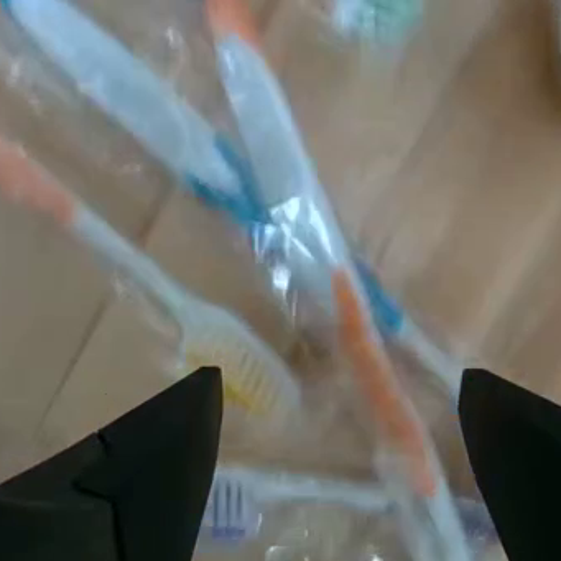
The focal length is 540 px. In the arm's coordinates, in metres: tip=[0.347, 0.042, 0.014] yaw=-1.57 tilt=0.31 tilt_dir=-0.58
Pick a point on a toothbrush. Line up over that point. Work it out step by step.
Toothbrush: pixel (219, 343)
Going straight down, the gripper lands at: (316, 361)
Gap right in the picture ≈ -0.025 m
Gap up in the picture ≈ 0.006 m
Picture right, in the arm's axes = (cos(yaw), sin(yaw)) = (cos(-1.57), sin(-1.57)) = (0.001, -1.000)
Picture up, in the arm's axes = (-sin(yaw), cos(yaw)) = (1.000, 0.001)
Move = gap right * picture right + gap up * picture up = -0.025 * (0.001, -1.000) + 0.006 * (1.000, 0.001) = (0.006, 0.025) m
Goal = tip + move = (0.347, 0.042) + (0.006, 0.025) = (0.353, 0.067) m
Distance to move = sqrt(0.006^2 + 0.025^2) = 0.026 m
Lined up before moving (within 0.02 m)? 0.026 >= 0.02, so no
